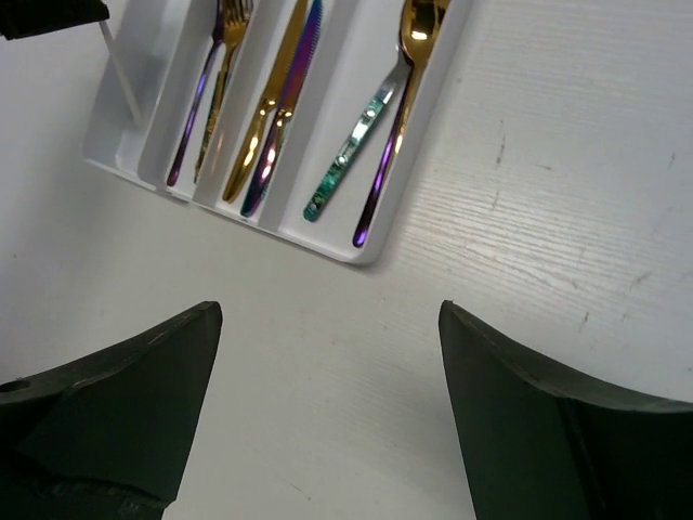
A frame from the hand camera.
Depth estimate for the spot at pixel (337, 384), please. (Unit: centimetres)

Approximately 35.3 centimetres.

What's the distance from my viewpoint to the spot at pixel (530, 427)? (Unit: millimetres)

Roughly 78 millimetres from the viewpoint.

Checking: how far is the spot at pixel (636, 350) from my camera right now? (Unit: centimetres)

About 26.7 centimetres.

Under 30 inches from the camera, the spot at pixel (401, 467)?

yes

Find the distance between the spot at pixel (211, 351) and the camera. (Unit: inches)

About 5.6 inches.

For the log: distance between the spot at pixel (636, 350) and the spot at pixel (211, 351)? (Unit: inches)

Close to 10.4 inches.

